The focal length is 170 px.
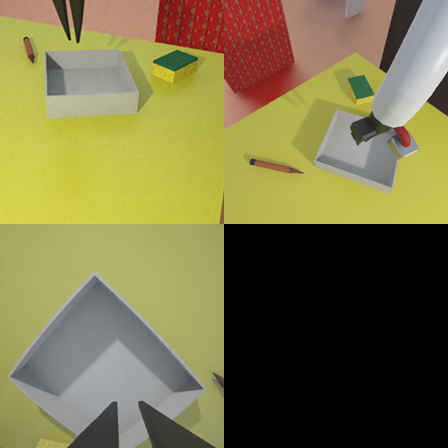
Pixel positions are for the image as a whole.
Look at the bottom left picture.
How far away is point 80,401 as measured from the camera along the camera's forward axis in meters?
0.236

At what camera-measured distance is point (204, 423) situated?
0.253 meters

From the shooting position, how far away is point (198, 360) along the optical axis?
0.230 m

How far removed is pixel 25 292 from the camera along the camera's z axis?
0.687ft

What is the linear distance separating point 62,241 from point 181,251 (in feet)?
0.533

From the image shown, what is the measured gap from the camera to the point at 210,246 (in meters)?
0.198

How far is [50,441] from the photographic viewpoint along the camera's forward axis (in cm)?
25.1

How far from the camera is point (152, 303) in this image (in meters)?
0.214

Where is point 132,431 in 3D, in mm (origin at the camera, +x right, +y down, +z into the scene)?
(33, 149, 235)

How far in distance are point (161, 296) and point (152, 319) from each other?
0.033 meters

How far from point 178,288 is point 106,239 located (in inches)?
4.52

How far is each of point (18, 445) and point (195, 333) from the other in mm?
387

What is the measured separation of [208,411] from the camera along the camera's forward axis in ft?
0.813

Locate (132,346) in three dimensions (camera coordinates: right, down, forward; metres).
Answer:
(0.027, 0.013, 0.221)
